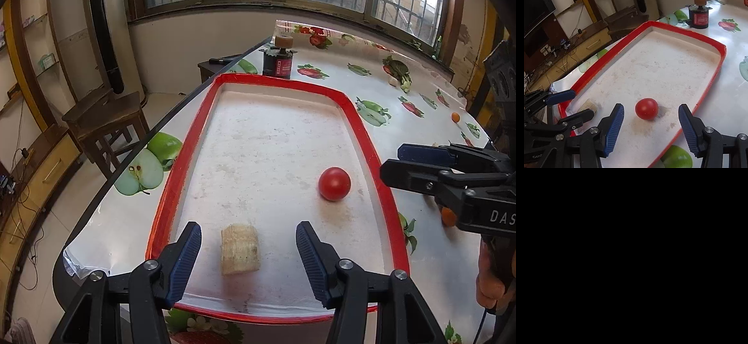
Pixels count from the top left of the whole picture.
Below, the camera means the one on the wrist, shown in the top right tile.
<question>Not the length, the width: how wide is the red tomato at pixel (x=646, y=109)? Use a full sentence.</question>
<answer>Edge to edge, the red tomato at pixel (x=646, y=109) spans 3.3 cm.</answer>
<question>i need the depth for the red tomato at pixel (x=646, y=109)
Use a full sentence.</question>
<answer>The depth at the red tomato at pixel (x=646, y=109) is 16.2 cm.</answer>
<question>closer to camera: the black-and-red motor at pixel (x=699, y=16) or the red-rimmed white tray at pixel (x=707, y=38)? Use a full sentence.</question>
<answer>In this photo, of the black-and-red motor at pixel (x=699, y=16) and the red-rimmed white tray at pixel (x=707, y=38), the one closer to the camera is the red-rimmed white tray.</answer>
